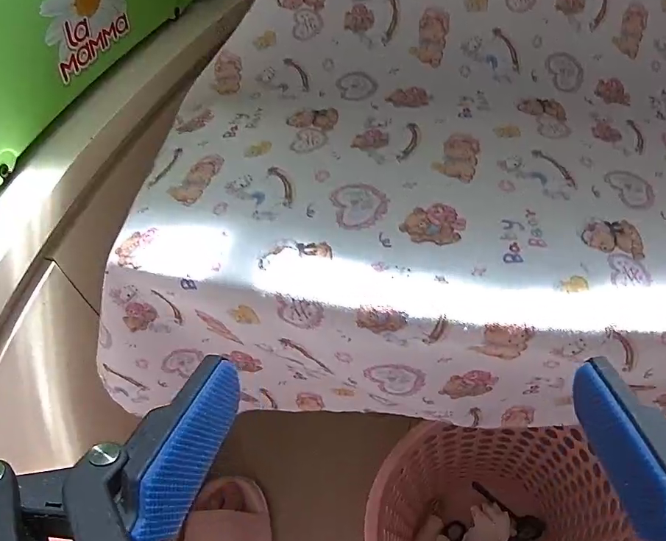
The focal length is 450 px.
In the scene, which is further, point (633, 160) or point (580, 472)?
point (580, 472)

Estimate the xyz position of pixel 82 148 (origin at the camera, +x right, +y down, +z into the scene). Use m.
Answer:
(-0.194, -0.086, 0.297)

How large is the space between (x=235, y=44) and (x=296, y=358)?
238 millimetres

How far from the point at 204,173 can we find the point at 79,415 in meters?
0.226

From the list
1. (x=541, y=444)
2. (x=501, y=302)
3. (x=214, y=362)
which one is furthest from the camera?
(x=541, y=444)

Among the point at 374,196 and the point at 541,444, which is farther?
the point at 541,444

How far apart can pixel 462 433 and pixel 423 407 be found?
167 mm

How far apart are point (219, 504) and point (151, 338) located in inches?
12.93

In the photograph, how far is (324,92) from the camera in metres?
0.333

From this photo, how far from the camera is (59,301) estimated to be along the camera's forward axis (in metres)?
0.295

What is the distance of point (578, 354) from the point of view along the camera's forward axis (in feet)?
0.632

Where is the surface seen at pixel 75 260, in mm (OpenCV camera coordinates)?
(-201, -4, 311)

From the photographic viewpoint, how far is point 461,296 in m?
0.203

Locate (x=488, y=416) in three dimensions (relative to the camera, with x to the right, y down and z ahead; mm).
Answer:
(102, 101, 283)

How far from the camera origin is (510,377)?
243 millimetres

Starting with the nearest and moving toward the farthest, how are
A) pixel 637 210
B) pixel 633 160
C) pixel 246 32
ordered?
1. pixel 637 210
2. pixel 633 160
3. pixel 246 32

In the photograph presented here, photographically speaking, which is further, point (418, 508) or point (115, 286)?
point (418, 508)

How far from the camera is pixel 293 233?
24.1 cm

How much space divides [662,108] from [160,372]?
449mm

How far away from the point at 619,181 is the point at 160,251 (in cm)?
27.9

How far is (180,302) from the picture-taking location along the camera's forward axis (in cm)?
24.7

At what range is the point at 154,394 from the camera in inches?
12.85

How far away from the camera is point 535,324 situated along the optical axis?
0.190 m
